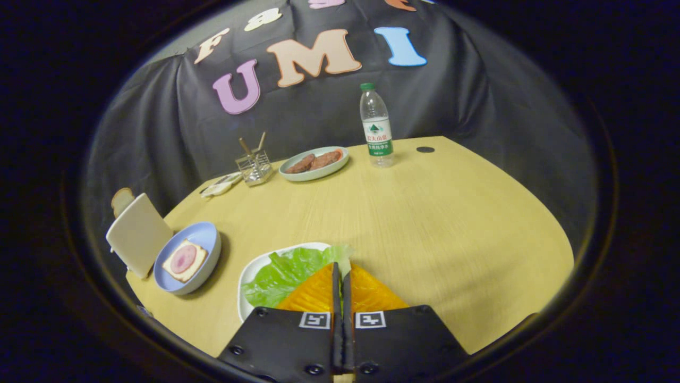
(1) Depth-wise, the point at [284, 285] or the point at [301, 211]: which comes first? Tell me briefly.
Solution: Looks like the point at [284, 285].
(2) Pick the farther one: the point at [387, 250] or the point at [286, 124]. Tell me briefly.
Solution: The point at [286, 124], by depth.
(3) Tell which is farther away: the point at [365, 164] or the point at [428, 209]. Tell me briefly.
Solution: Probably the point at [365, 164].
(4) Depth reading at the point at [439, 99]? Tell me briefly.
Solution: About 50.5cm.
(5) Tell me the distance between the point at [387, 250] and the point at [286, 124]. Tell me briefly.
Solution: Close to 72.5cm.
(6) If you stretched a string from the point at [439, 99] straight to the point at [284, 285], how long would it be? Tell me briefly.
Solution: approx 79.1cm
